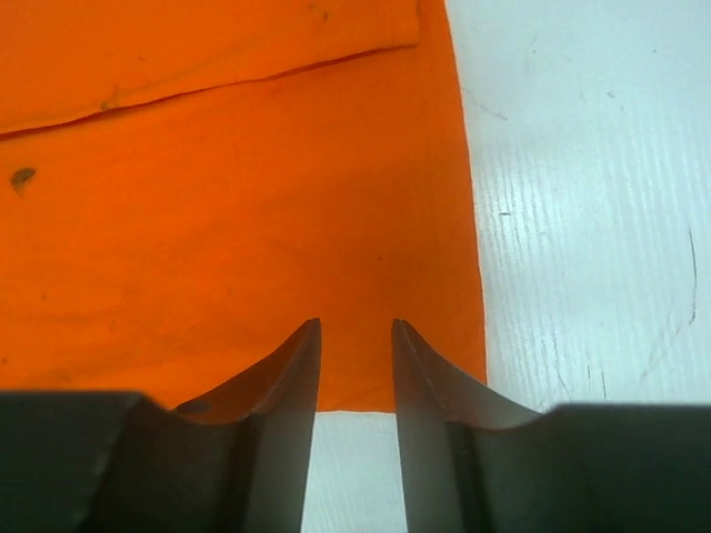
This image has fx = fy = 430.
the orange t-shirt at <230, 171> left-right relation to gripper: left
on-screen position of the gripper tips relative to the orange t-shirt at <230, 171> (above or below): below
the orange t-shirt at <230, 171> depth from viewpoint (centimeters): 25.3
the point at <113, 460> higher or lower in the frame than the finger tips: lower
